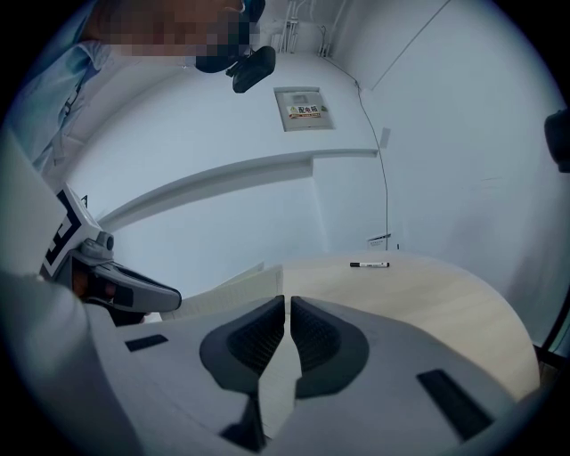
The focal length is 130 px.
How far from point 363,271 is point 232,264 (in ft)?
3.193

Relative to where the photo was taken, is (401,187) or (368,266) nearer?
(368,266)

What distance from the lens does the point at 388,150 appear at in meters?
1.055

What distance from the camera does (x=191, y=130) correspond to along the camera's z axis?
0.843 m

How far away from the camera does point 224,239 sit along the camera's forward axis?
3.425ft

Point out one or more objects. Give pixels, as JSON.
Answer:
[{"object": "white pages", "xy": [228, 289]}]

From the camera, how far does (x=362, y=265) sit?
47.3cm

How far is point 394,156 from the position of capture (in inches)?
39.59

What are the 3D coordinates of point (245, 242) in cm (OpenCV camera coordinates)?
(-35.8, 12.2, 107.0)

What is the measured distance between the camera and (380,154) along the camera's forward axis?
1.095 m

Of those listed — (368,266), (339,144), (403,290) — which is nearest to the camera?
(403,290)

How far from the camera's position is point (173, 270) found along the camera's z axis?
3.184 ft

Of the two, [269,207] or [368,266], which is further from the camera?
[269,207]

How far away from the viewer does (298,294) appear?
39.6cm

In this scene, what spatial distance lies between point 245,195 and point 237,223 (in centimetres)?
24.4

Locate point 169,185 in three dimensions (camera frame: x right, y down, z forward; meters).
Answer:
(-0.975, -0.345, 0.861)

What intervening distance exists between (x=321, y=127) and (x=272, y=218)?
3.085 feet

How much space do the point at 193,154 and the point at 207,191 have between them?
320 mm
